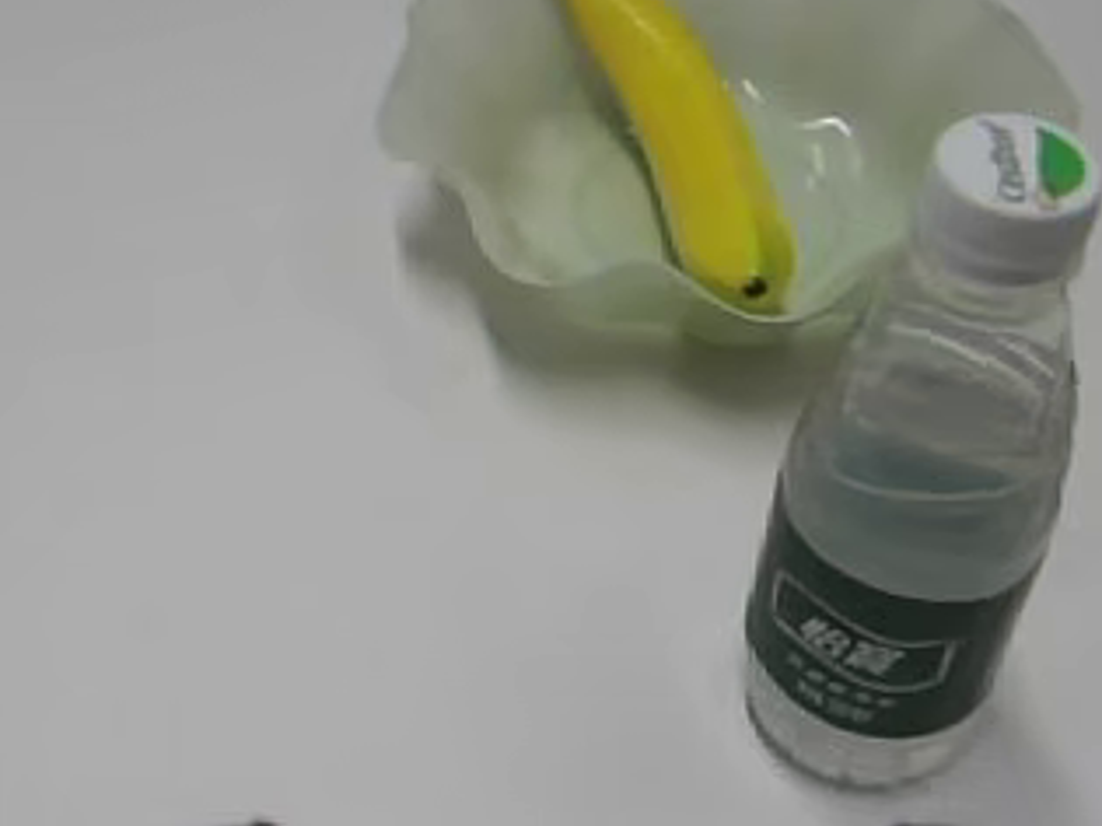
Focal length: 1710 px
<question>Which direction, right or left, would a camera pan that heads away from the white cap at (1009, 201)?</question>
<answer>left</answer>
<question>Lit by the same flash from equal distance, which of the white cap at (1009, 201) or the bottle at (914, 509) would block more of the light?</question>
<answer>the bottle</answer>
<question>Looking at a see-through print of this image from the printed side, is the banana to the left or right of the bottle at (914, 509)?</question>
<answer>left</answer>
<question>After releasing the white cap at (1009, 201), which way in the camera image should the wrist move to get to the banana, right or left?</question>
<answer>left</answer>
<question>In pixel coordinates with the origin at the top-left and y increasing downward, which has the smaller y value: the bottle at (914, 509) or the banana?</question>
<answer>the banana</answer>
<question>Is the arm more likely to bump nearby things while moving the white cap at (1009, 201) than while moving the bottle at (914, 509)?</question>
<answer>no</answer>
